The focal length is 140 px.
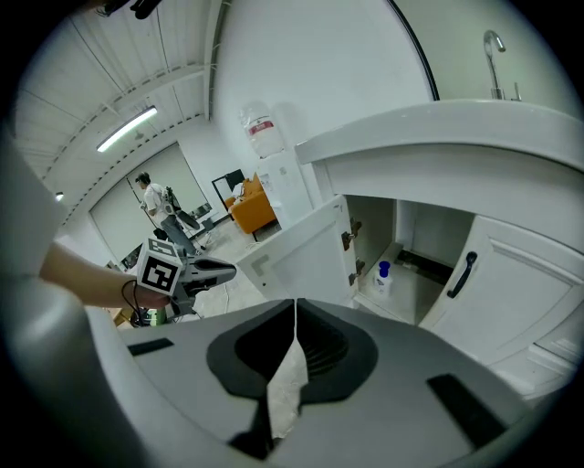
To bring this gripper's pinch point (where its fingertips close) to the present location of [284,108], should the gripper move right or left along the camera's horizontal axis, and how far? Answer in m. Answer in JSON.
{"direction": "left", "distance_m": 0.075}

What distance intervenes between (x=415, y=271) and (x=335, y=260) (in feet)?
2.343

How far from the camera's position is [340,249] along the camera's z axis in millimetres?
380

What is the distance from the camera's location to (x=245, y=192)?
101.98 inches

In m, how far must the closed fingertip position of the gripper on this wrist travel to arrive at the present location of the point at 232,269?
0.242

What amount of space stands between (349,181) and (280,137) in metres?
1.046

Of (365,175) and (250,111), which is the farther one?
(250,111)

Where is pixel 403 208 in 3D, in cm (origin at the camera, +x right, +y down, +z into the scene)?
(56.3, -12.4, 60.4)

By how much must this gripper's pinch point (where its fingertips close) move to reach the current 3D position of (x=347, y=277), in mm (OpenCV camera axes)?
(188, 101, 344)

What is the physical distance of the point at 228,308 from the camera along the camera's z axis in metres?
1.181

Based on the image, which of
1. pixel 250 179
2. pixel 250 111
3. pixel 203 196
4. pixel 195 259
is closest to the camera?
pixel 195 259

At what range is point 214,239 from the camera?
2.704 metres

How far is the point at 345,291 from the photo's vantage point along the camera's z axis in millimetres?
476

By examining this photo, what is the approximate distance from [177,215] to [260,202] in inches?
62.28

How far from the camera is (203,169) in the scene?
3057 millimetres

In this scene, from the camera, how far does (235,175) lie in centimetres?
294.8

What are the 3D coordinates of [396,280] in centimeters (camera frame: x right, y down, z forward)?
(43.8, 20.4, 50.3)

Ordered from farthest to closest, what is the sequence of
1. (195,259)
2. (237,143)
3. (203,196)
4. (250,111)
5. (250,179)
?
(203,196)
(250,179)
(237,143)
(250,111)
(195,259)

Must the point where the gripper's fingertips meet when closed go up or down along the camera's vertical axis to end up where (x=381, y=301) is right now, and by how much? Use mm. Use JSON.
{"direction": "down", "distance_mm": 219}

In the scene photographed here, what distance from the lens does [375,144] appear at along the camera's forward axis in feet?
0.536

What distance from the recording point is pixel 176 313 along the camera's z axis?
21.0cm

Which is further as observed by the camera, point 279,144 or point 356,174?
point 279,144

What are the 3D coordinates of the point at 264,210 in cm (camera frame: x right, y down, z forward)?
(-38.8, -28.1, 171.6)

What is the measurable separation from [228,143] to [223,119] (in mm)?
601

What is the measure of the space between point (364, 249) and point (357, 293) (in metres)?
0.205

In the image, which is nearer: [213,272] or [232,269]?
[213,272]

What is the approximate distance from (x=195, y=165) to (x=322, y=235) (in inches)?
162.41
